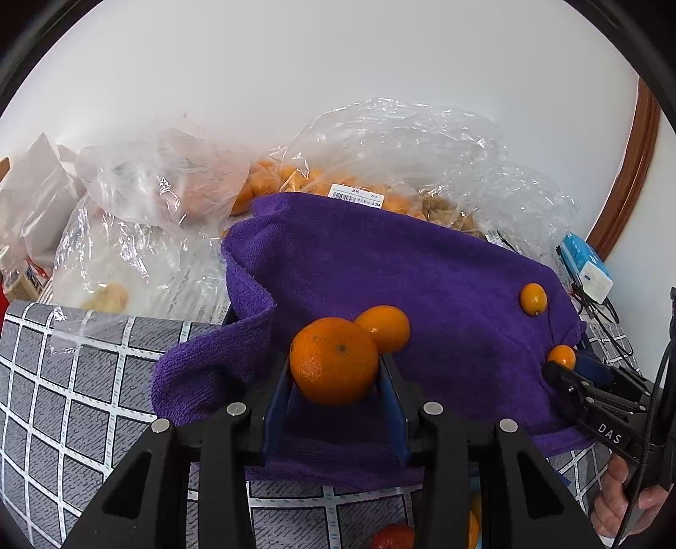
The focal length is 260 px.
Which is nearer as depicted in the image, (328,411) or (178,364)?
(178,364)

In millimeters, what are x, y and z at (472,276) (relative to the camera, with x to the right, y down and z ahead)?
(143, -17, 241)

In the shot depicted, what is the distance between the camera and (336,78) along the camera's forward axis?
9.62 inches

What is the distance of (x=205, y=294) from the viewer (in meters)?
0.170

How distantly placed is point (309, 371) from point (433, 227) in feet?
0.643

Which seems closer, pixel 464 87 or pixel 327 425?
pixel 327 425

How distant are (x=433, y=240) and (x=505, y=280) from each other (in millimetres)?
100

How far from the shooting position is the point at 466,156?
284 mm

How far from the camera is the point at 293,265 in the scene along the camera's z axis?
0.186 metres

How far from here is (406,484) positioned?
0.102 meters

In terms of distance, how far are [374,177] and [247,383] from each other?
254 millimetres

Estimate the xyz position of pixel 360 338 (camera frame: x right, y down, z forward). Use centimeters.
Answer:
(1.1, 1.9, 11.0)

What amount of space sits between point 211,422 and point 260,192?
249 mm

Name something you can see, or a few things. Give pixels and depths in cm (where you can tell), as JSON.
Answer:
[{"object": "clear bags", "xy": [161, 190]}, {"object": "small oval fruit", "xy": [533, 298], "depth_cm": 20.8}, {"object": "purple towel", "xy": [380, 262], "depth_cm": 22.7}]

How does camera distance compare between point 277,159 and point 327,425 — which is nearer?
point 327,425

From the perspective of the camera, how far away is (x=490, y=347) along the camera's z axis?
0.591ft

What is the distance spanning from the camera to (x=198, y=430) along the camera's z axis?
67mm

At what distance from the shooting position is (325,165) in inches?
10.33
